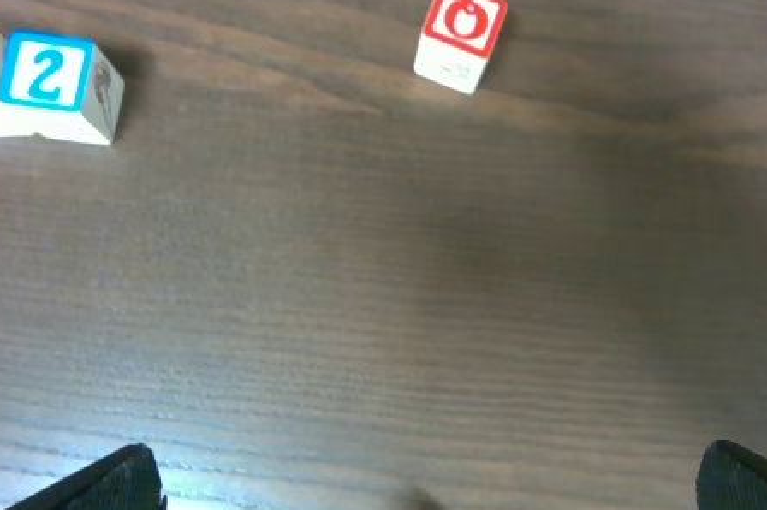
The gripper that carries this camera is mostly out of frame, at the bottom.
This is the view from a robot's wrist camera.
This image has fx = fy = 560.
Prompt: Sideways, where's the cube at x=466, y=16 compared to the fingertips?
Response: right by 1.7 centimeters

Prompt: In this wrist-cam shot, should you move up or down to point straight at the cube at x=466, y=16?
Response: up

